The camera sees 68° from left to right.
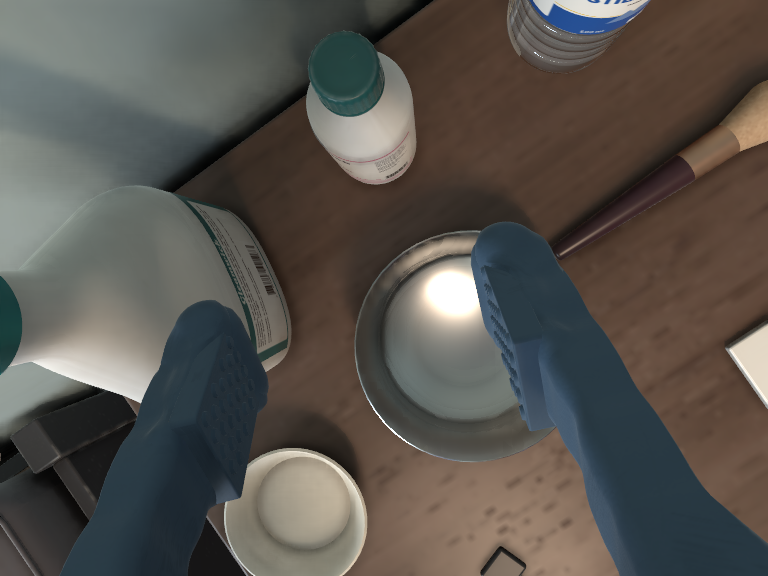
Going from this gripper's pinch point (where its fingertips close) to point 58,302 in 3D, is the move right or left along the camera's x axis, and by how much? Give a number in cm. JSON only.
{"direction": "left", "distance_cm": 8.9}

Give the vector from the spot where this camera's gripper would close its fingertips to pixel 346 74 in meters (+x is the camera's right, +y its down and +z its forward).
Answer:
(-0.009, -0.085, 0.072)

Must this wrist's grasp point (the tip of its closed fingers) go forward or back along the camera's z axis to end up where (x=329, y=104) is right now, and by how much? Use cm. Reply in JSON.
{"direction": "forward", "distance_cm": 7.8}

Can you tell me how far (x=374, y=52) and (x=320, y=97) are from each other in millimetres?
26

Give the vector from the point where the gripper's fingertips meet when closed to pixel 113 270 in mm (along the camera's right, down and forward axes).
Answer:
(-85, -13, 54)

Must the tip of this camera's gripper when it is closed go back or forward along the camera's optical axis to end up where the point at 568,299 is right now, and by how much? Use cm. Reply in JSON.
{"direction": "back", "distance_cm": 3.1}

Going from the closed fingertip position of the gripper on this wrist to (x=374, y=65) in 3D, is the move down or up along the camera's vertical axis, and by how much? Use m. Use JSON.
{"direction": "up", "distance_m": 0.088}

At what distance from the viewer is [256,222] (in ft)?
1.15

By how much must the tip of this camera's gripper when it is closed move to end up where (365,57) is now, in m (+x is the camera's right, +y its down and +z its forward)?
(-0.002, -0.091, 0.071)

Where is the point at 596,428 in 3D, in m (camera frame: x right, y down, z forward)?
(0.029, 0.019, 0.077)

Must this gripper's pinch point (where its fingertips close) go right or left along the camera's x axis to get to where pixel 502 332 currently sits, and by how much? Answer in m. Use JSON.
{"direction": "right", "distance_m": 0.026}

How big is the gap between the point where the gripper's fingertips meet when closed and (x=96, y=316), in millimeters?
95

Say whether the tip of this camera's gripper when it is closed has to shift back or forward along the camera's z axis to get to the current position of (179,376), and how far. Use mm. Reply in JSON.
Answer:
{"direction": "back", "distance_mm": 21}

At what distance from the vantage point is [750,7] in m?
0.32

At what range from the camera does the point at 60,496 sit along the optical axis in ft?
2.47

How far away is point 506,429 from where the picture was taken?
315 mm

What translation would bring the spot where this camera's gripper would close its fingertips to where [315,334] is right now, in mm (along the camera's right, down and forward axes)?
(-37, 21, 215)

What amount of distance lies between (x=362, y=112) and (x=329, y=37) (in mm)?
30

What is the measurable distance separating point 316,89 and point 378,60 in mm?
25

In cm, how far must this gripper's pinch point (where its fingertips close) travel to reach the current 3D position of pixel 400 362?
20.7
